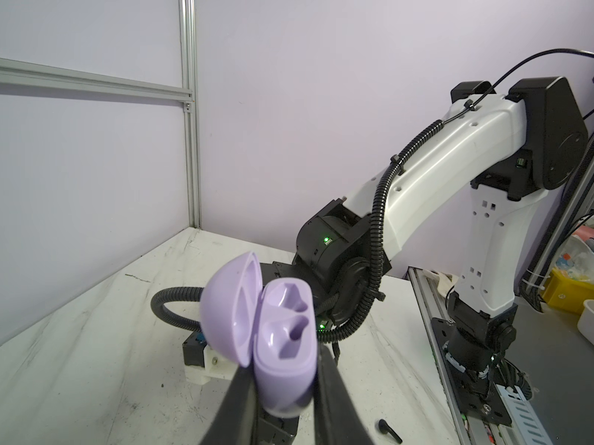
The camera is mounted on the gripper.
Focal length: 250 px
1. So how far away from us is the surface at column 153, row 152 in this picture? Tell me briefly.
The surface at column 153, row 152 lies at roughly 660 mm from the camera.
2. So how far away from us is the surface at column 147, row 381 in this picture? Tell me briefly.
The surface at column 147, row 381 lies at roughly 374 mm from the camera.
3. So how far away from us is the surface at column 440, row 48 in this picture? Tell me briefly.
The surface at column 440, row 48 lies at roughly 583 mm from the camera.
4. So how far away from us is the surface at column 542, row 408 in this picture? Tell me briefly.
The surface at column 542, row 408 lies at roughly 429 mm from the camera.
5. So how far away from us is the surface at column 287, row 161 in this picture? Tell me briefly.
The surface at column 287, row 161 lies at roughly 751 mm from the camera.
